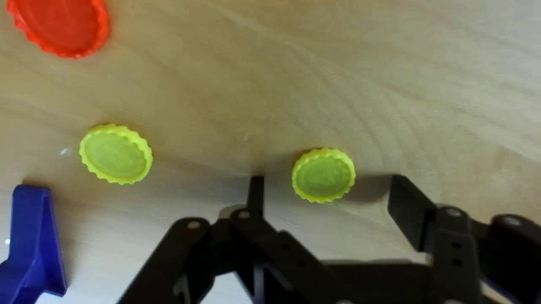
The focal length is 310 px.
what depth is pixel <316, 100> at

13.7 centimeters

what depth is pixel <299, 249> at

9.3 centimeters

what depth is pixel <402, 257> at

20.5 centimeters

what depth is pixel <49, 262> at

19.3 centimeters

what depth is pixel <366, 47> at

12.4 centimeters

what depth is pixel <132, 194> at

16.8 centimeters

